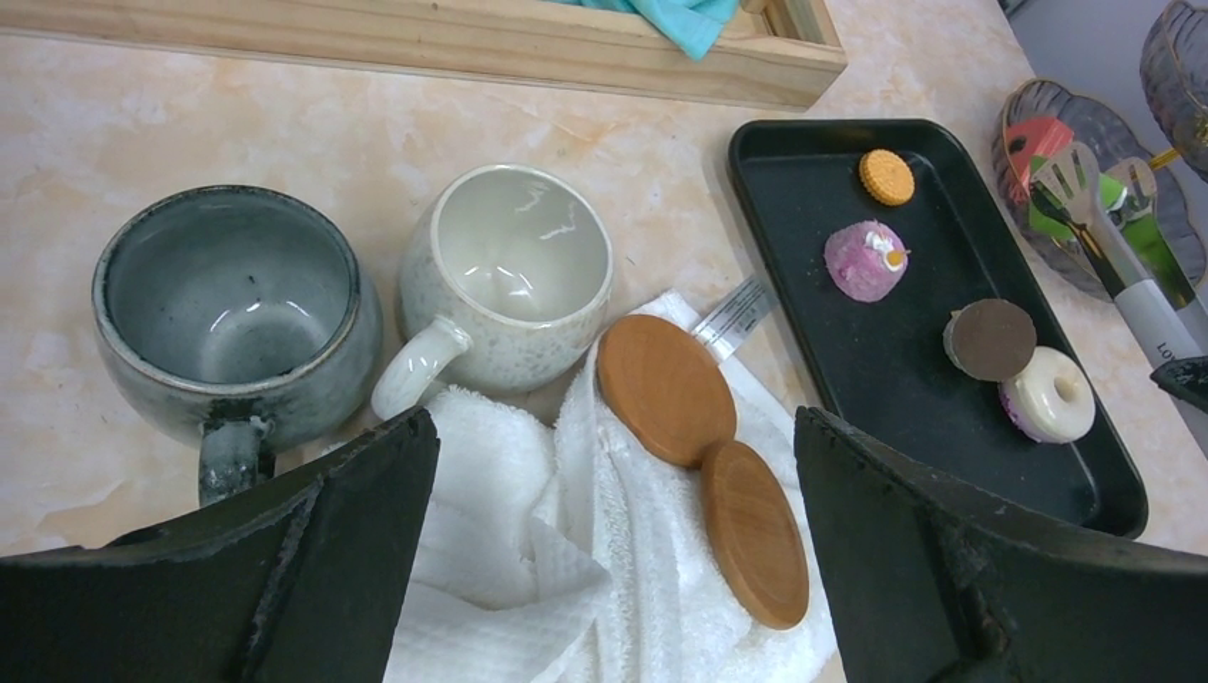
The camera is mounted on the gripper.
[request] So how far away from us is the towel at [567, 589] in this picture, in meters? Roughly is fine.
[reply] 0.21 meters.
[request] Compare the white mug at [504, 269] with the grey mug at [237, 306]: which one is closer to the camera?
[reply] The grey mug.
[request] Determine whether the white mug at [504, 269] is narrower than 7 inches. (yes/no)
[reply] Yes.
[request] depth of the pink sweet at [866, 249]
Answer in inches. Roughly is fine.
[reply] 16 inches.
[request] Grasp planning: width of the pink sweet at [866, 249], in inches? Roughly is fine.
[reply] 2 inches.
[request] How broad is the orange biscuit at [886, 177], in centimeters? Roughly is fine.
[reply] 5 centimeters.
